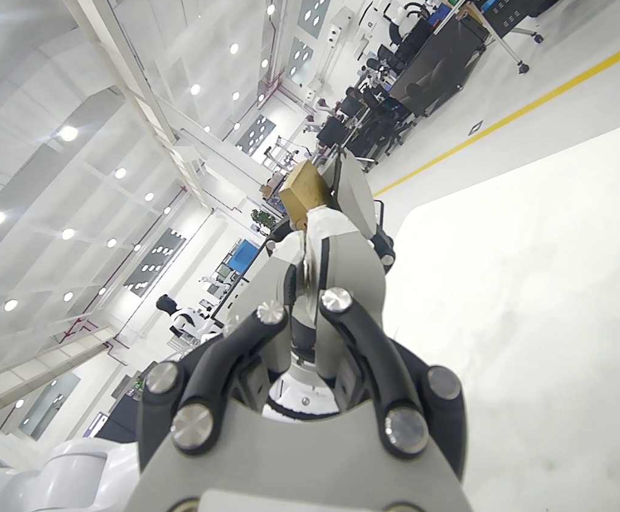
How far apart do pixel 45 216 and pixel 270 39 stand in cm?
574.9

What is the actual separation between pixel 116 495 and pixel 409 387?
412mm

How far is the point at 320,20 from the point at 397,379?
767.2cm

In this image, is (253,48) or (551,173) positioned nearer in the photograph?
(551,173)

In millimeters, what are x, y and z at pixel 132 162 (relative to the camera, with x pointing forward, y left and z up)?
(5171, 3443, 1824)

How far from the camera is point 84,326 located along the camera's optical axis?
6.238m

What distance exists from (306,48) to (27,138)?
586.1cm

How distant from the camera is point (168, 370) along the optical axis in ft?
0.290

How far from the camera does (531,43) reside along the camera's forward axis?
8.085 feet

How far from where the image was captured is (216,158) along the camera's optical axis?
544.6cm

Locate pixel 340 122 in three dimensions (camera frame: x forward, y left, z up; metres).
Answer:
(5.406, -0.605, 2.572)

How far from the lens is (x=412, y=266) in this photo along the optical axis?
57.2cm

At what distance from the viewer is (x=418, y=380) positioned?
93 millimetres

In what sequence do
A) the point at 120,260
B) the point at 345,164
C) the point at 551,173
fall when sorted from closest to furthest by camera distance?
the point at 345,164 < the point at 551,173 < the point at 120,260

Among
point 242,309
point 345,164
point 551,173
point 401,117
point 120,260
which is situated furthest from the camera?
point 120,260

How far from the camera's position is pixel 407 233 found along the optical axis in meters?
0.661

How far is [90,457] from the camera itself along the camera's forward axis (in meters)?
0.347

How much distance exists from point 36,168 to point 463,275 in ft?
16.306

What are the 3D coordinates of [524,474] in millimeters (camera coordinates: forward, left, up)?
(237, -168, -171)

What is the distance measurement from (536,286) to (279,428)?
0.348 meters

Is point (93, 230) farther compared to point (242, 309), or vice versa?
point (93, 230)

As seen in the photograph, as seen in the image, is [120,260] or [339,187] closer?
[339,187]

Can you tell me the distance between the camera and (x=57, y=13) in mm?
2729
